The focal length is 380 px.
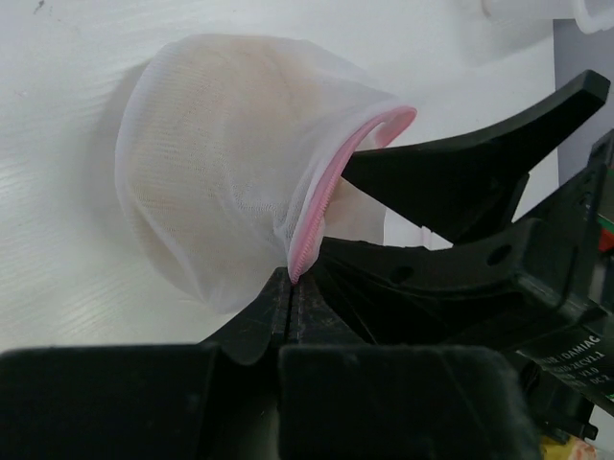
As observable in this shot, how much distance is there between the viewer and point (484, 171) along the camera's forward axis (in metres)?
0.17

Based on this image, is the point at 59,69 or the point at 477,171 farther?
the point at 59,69

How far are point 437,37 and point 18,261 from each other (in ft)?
1.30

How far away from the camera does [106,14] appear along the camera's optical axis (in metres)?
0.21

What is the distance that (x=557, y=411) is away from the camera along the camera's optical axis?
395mm

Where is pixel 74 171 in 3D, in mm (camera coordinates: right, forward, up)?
(-137, 216, 37)

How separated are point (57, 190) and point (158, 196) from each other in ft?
0.23

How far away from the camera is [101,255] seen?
0.23 meters

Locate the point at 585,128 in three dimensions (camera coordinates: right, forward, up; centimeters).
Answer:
(40.3, 54.2, 15.6)

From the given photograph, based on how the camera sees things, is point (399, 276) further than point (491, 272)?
Yes

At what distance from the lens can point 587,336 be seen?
0.321ft

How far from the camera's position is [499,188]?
0.567 feet

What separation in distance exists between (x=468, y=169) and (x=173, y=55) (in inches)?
6.50

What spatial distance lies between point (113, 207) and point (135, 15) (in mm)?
115

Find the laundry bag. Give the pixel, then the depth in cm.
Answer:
(221, 163), 18.7 cm

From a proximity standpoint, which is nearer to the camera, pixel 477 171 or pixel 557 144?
pixel 557 144

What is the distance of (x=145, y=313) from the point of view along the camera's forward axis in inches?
9.92

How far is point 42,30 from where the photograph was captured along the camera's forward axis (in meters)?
0.20
